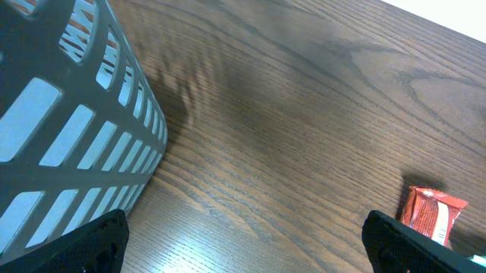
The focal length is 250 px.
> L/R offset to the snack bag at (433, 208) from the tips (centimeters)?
Right 19.0 cm
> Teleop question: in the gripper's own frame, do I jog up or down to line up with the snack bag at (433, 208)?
Down
